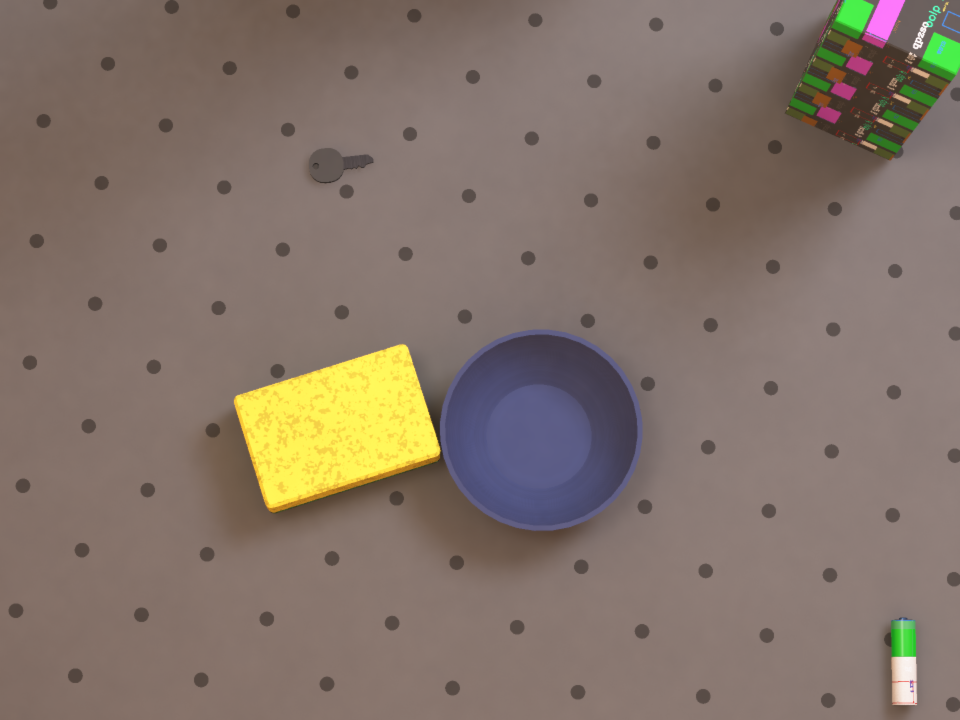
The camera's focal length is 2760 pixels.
Prompt: How distant is the key near [334, 164] from the box near [879, 70]? Use feet.
Response: 1

Prompt: Find the distance between the spot at pixel [255, 457] and the camera. Use feet.
Response: 5

Prompt: Depth reading at the box near [879, 70]? Use feet.
Response: 5

Prompt: Distance of the sponge near [337, 428] from the lens? Use feet.
Response: 5

Prompt: Determine whether the key near [334, 164] is positioned at a distance of less than 3.9ft from the camera. Yes or no?
Response: No.

Prompt: What's the straight distance from the sponge near [337, 428] over to the spot at pixel [789, 160]? Use feet.
Response: 1

